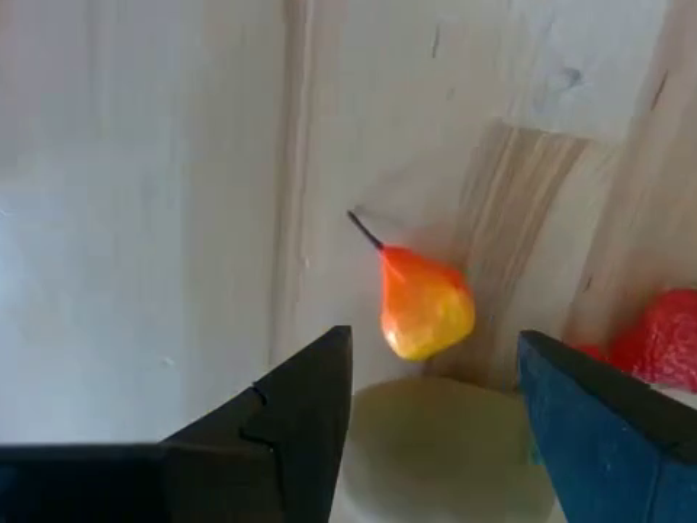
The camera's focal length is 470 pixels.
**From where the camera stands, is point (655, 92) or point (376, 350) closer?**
Point (655, 92).

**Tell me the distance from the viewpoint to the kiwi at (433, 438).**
12.8 cm.

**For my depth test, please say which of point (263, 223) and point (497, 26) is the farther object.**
Point (263, 223).

